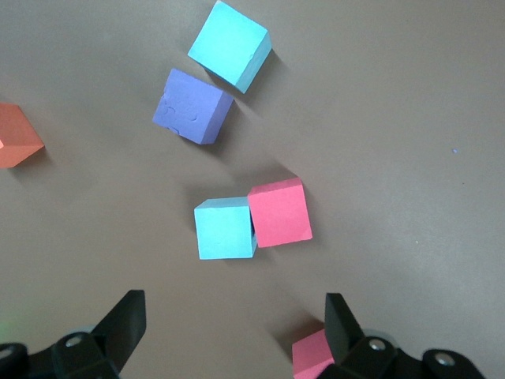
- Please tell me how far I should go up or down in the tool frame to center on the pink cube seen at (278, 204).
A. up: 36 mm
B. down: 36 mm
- A. up: 36 mm
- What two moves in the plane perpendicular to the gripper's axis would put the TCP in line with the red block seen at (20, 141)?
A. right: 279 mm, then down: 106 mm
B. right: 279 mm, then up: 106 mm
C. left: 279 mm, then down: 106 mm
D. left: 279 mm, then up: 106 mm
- D. left: 279 mm, then up: 106 mm
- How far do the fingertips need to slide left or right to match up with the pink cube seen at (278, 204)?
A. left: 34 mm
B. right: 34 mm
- B. right: 34 mm
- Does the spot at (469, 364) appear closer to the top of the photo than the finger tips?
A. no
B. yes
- A. no
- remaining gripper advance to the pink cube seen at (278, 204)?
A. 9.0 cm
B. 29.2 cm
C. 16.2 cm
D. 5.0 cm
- C. 16.2 cm
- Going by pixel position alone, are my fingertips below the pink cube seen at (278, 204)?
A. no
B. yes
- B. yes
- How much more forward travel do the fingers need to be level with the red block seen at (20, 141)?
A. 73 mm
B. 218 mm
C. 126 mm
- B. 218 mm
